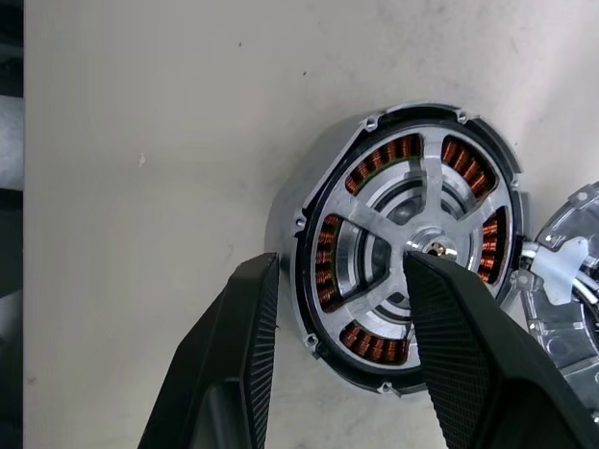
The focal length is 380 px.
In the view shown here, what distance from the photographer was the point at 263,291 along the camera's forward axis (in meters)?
0.08

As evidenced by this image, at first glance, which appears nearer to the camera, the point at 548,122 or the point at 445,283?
the point at 445,283

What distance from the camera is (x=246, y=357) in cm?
6.1

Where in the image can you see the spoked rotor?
(418,246)

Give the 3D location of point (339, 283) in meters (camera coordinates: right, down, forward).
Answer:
(0.011, 0.016, 0.105)

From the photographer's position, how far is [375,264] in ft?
0.35

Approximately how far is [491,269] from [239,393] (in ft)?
0.30

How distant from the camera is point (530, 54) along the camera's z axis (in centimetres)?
15.6

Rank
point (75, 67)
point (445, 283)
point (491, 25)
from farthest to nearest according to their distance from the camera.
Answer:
point (491, 25), point (75, 67), point (445, 283)

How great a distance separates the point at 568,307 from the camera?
12.2 cm

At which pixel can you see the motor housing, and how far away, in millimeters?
[389,269], 104 millimeters

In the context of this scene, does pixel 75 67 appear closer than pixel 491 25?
Yes

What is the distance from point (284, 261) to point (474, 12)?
0.404 ft

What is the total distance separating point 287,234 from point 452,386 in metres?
0.05

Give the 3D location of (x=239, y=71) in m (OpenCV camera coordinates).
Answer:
(-0.019, -0.049, 0.121)

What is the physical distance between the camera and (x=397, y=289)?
0.10 meters

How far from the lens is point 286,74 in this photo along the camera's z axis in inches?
4.99

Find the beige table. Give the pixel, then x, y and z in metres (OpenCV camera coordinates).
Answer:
(140,135), at (-0.047, -0.027, 0.113)

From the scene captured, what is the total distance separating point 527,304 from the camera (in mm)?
122

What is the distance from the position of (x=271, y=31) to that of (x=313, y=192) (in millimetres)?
61
